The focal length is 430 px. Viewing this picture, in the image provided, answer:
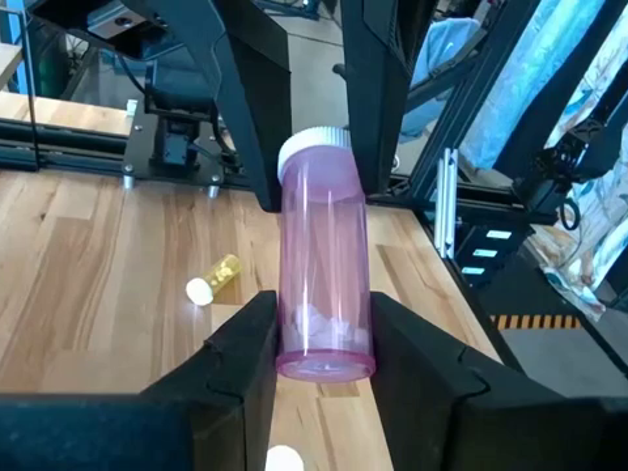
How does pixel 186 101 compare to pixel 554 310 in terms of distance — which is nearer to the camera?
pixel 186 101

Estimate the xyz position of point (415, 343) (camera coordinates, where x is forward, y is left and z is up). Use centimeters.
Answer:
(7.7, -1.8, -1.9)

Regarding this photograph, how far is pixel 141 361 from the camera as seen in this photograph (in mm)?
347

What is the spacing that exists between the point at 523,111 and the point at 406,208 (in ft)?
7.969

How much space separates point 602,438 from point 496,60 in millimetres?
571

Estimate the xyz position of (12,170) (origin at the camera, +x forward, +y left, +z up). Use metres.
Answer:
(0.479, 0.358, 0.077)

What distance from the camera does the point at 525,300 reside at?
6.346 feet

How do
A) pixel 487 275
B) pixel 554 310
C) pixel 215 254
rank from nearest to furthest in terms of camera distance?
pixel 215 254
pixel 487 275
pixel 554 310

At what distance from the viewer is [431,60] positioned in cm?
170.3

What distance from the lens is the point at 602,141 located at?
69.2 cm

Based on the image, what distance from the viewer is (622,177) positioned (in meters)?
2.350

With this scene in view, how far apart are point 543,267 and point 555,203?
166.5 cm

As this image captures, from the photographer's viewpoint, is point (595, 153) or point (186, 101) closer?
point (186, 101)

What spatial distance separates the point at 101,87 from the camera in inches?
88.19

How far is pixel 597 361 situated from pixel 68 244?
2040 mm

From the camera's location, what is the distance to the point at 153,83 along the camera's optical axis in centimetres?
46.8

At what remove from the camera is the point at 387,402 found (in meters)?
0.086

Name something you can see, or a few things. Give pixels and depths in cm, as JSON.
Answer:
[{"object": "pink bottle", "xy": [321, 266], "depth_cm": 9.6}]
